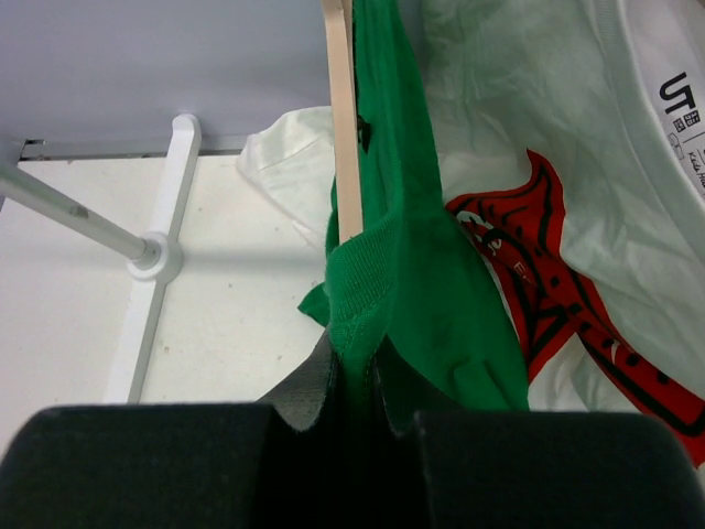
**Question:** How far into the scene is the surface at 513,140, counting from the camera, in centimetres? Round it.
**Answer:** The depth is 32 cm.

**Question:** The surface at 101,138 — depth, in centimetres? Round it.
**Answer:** Depth: 60 cm.

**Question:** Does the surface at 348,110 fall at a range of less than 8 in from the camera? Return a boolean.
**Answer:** True

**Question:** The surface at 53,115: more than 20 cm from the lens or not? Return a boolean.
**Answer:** True

